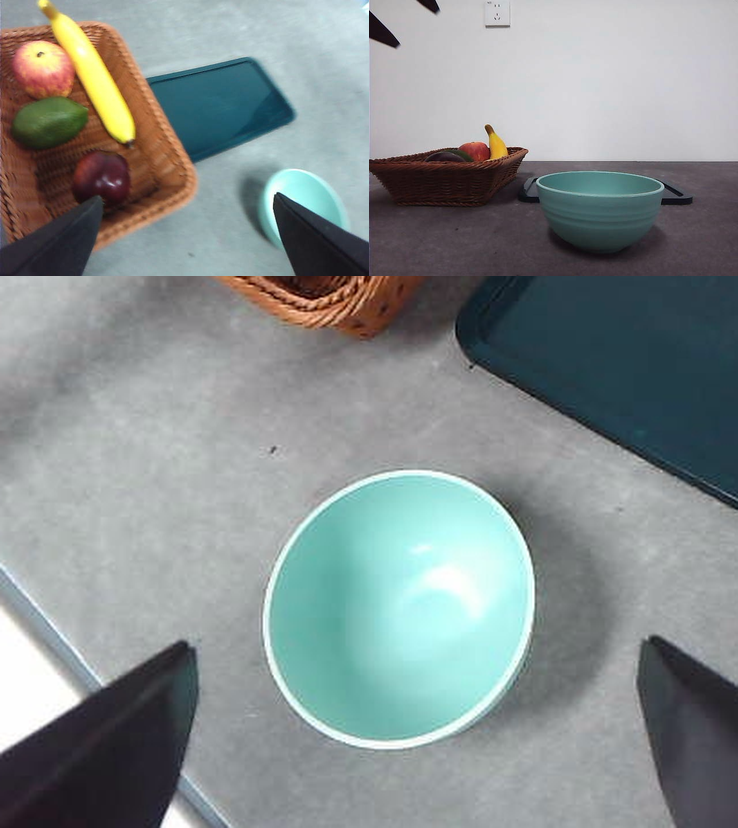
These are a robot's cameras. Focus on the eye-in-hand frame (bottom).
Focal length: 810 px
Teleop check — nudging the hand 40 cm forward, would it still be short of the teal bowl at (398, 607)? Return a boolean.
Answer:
false
